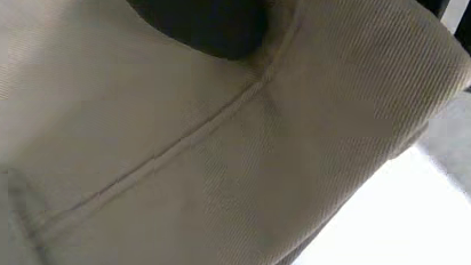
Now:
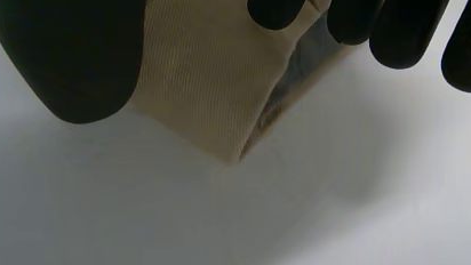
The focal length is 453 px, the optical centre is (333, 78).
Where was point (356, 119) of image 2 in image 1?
out of view
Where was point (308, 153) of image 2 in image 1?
out of view
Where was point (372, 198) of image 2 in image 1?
out of view
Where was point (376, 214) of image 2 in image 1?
out of view
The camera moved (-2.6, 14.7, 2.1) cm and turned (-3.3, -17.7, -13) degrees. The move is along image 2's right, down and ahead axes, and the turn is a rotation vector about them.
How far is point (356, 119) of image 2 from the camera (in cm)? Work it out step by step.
In image 1: out of view, so can't triangulate
Depth by eye: about 16.5 cm
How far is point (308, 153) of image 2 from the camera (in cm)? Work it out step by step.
In image 1: out of view, so can't triangulate
Depth by eye: about 14.3 cm
